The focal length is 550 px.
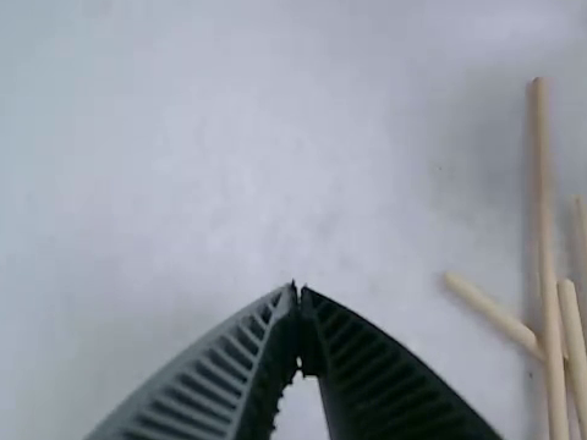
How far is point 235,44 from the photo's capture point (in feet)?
0.86

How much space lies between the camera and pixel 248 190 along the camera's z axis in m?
0.22

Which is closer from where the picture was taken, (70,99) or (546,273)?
(546,273)

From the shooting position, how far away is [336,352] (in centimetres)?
11.2

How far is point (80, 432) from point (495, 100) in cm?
19.7

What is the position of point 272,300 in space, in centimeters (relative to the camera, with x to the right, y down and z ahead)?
(-0.5, 1.8, 12.8)

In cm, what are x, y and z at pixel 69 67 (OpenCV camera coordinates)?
(-11.0, -7.5, 27.6)

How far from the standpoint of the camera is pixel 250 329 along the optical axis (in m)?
0.12

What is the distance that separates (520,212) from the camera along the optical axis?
0.647ft

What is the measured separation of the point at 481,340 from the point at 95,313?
0.14 m

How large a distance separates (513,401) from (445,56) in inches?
5.51

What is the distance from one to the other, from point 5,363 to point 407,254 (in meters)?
0.15

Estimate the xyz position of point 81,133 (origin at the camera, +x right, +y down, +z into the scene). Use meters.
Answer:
(-0.095, -0.039, 0.254)

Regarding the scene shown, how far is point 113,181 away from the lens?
238 millimetres

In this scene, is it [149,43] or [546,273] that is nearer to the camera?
[546,273]

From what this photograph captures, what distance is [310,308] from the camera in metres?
0.13

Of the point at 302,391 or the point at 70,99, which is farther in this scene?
the point at 70,99

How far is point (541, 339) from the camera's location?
0.18m

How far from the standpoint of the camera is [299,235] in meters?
0.21

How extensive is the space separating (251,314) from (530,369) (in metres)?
0.10

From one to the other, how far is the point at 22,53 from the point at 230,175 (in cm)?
14.6
